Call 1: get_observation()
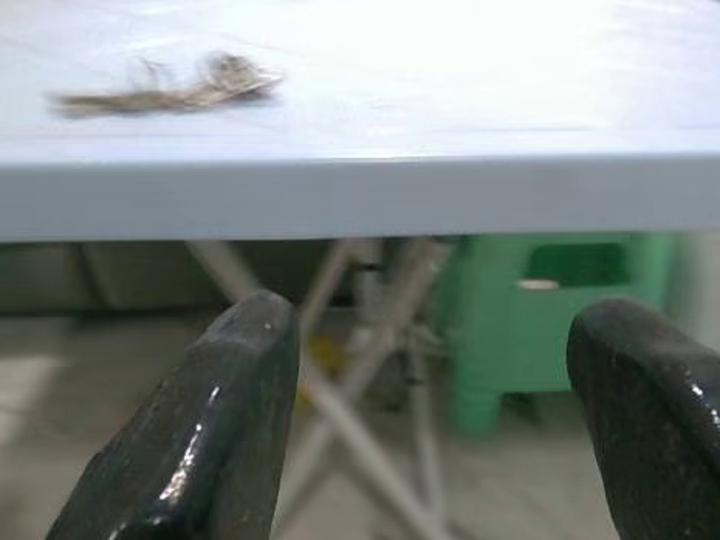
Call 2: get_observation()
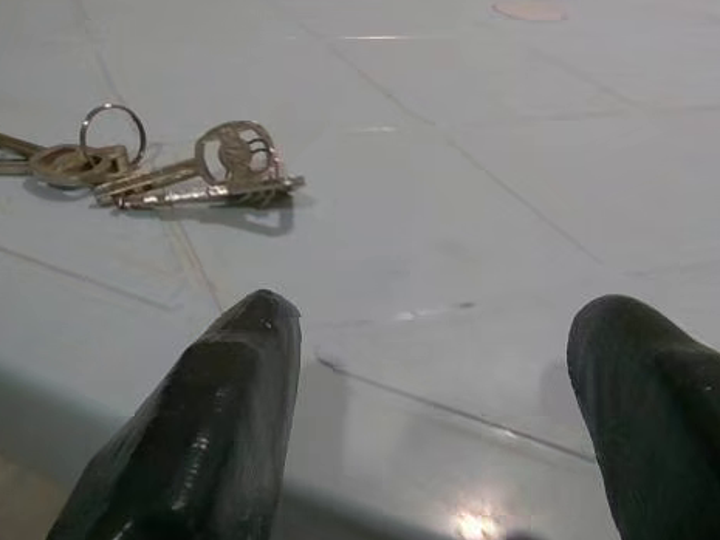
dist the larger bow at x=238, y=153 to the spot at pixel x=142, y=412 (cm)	15.2
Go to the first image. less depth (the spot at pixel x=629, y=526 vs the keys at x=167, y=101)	spot at pixel x=629, y=526
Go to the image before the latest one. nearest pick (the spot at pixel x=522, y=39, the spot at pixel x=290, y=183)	spot at pixel x=290, y=183
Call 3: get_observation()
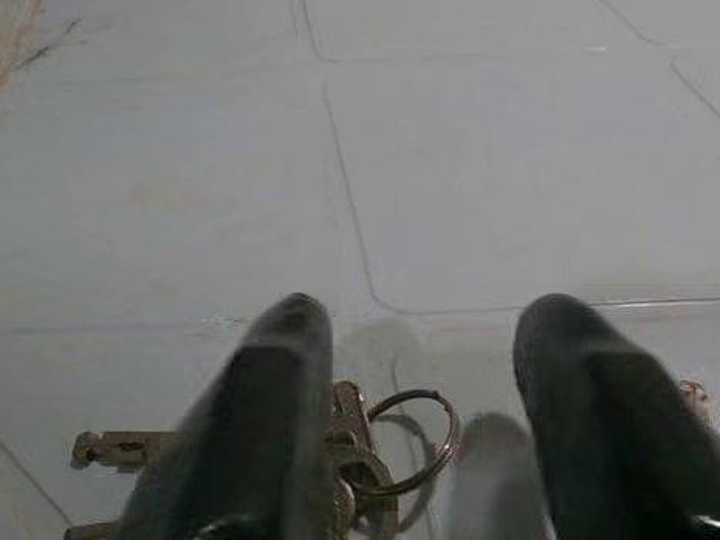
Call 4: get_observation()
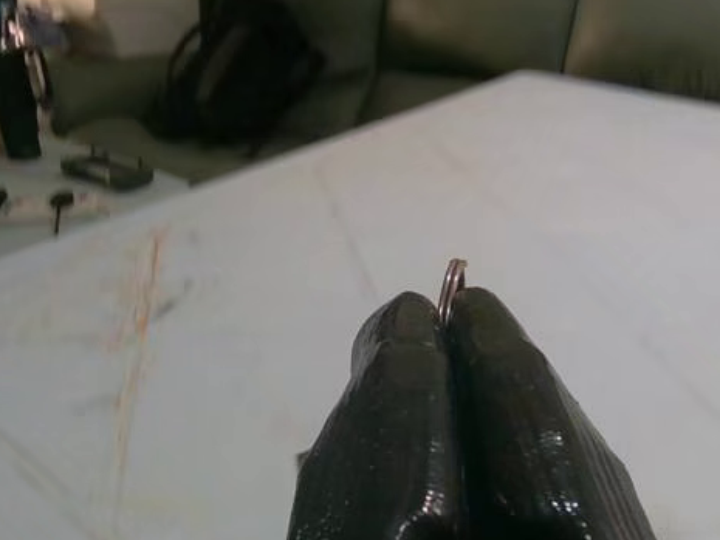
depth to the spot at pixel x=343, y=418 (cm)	6.7
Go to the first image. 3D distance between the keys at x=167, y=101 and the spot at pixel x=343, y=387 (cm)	38.5
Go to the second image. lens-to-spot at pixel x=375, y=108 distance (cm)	25.8
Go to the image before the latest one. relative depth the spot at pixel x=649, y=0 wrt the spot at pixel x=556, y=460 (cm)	13.4
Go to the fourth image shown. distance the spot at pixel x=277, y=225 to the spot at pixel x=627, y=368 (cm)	21.9
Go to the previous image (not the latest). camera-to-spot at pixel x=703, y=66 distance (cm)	18.9
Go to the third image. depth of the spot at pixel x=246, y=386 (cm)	8.4
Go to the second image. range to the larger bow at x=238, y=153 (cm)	20.9
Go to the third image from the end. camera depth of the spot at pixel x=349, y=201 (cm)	19.6
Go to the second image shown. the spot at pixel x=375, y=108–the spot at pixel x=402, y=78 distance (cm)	4.3
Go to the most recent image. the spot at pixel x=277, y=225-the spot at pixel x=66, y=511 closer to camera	spot at pixel x=66, y=511
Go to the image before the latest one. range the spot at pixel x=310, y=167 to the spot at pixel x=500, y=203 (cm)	5.1
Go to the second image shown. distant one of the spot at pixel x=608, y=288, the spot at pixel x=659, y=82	spot at pixel x=659, y=82
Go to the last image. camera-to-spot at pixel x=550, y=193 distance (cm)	44.1
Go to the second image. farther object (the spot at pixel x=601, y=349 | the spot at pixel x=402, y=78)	spot at pixel x=402, y=78
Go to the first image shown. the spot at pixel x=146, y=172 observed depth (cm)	28.4
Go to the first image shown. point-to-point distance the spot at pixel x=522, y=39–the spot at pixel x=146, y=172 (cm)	31.2
